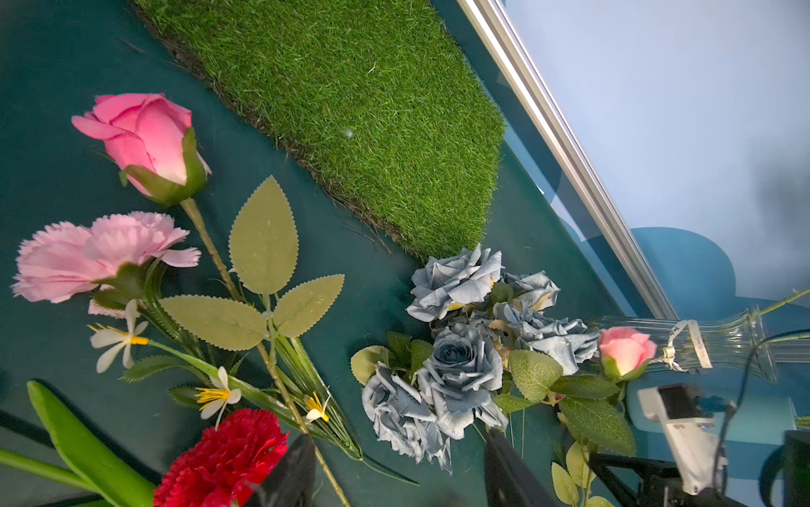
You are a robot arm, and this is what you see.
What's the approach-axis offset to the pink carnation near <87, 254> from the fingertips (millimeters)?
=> 59
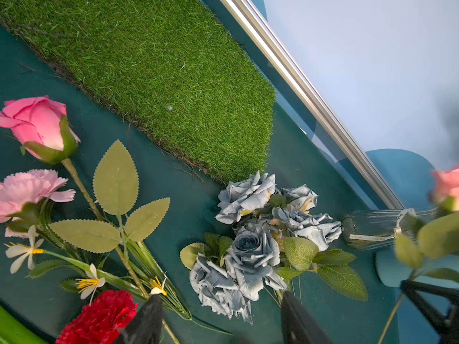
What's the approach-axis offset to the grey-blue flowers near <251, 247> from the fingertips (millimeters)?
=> 125
